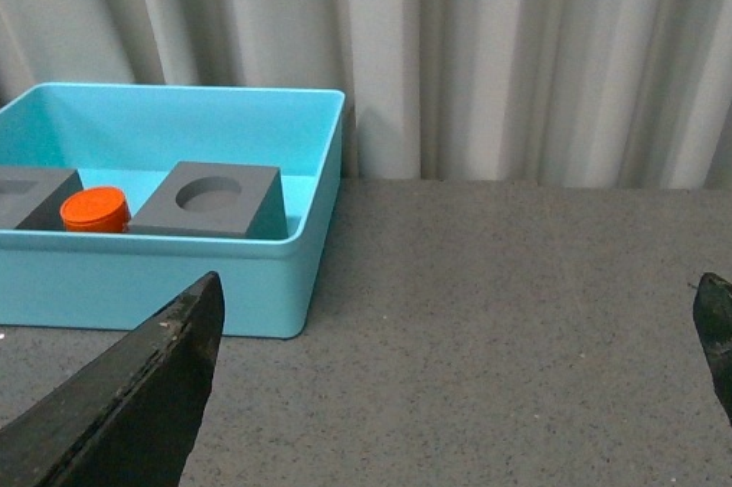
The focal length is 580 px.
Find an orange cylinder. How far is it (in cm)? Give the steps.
Position in the image: (94, 211)
Edges: (59, 209), (127, 209)
Apparent size = 127 - 59 = 68 px
Real size ~ 4.8 cm
Depth = focal length * real size / apparent size = 580 * 4.8 / 68 = 40.9 cm
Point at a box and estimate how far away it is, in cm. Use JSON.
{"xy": [127, 283], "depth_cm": 40.0}
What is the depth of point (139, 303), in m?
0.412
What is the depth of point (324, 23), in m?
0.576
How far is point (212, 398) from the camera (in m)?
0.385
